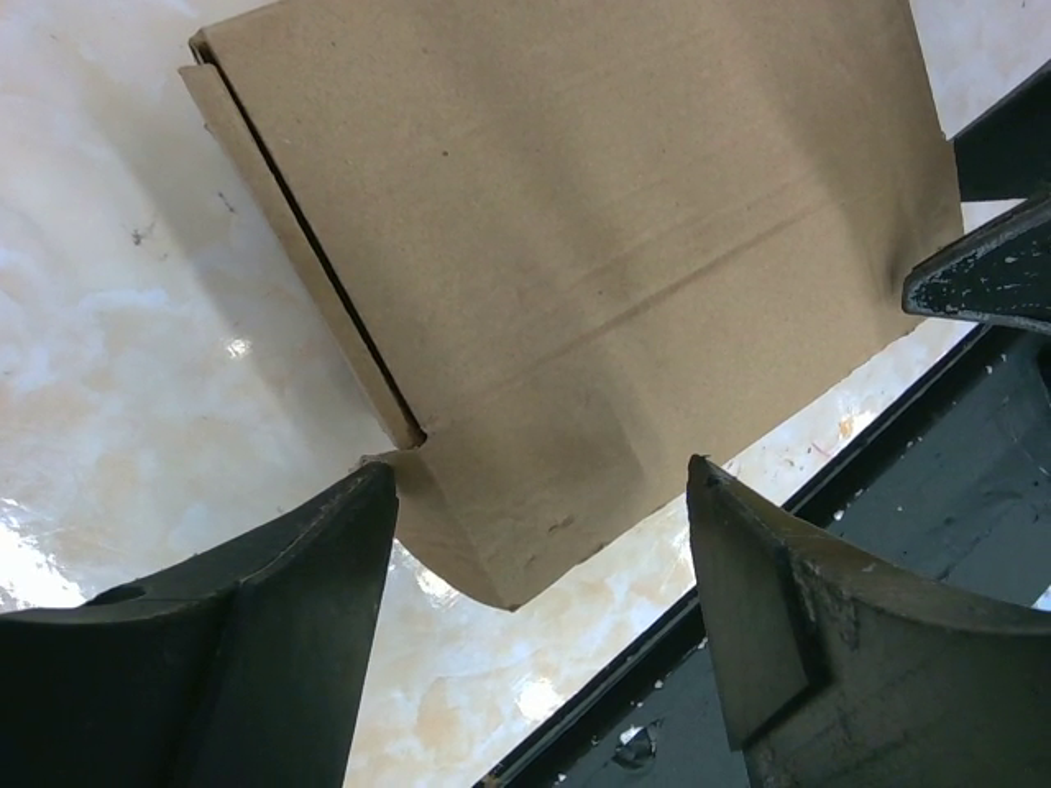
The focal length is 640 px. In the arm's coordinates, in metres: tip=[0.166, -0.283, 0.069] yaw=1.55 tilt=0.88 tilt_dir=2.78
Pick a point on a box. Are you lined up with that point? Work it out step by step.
Box: at (593, 233)
Spot straight below the gripper: (535, 476)
Offset right in the image ≈ 0.014 m
Offset up in the image ≈ 0.056 m
Image right, in the arm's axes = (cos(yaw), sin(yaw)) = (cos(1.55), sin(1.55)) = (0.021, 1.000)
Image up, in the arm's axes = (-sin(yaw), cos(yaw)) = (-1.000, 0.021)
Move = offset right × image right + offset up × image up = 0.014 × (0.021, 1.000) + 0.056 × (-1.000, 0.021) = (-0.056, 0.015) m
Goal = tip + move = (0.166, -0.283) + (-0.056, 0.015) = (0.110, -0.268) m
Length of the move = √((-0.056)² + 0.015²) = 0.058 m
Lined up (within 0.02 m)? 0.058 ≥ 0.02, so no
